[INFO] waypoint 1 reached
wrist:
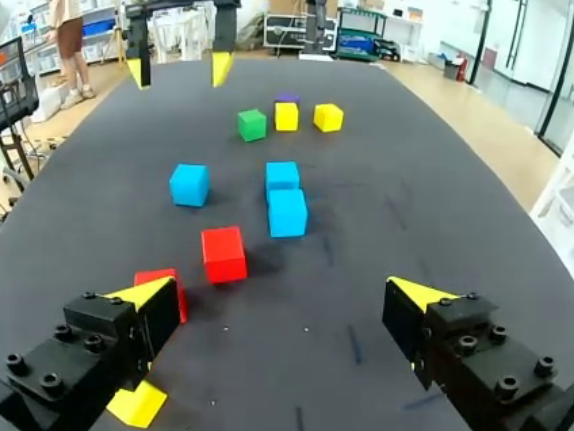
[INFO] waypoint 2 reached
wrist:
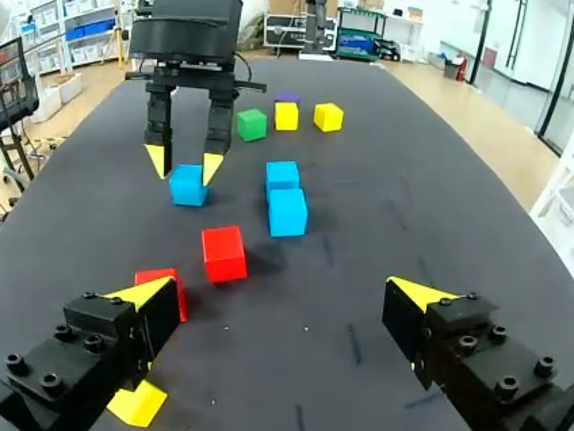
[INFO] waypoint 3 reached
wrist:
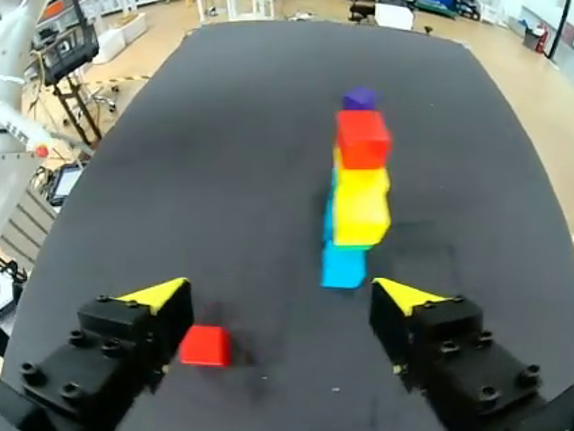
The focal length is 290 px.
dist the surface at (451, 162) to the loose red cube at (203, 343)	33.2 cm
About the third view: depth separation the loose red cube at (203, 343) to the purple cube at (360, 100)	14.8 cm
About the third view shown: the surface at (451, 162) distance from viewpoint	31.1 cm
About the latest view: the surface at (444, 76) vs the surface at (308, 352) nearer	the surface at (308, 352)
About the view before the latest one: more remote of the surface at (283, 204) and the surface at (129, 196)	the surface at (129, 196)
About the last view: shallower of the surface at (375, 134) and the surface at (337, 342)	the surface at (375, 134)
